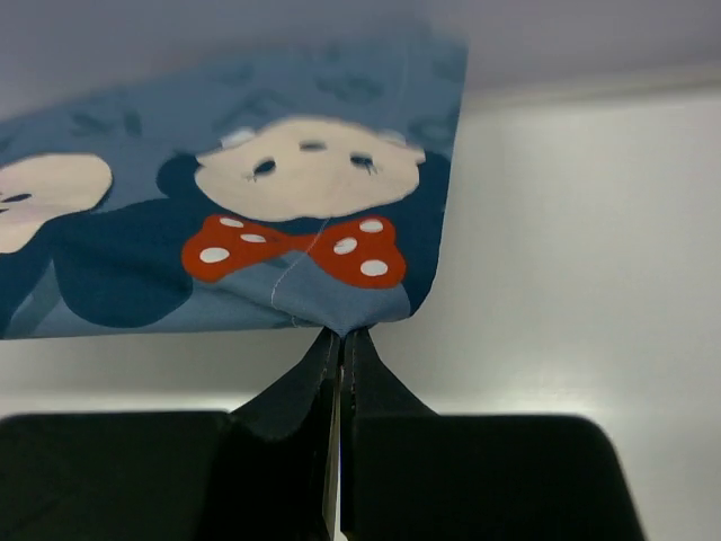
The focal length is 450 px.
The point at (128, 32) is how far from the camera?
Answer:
Roughly 44.5 centimetres from the viewpoint.
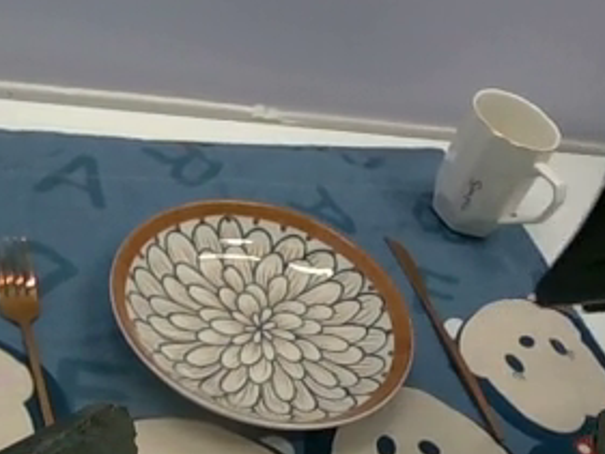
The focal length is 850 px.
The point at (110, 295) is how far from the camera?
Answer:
Roughly 52.7 centimetres from the viewpoint.
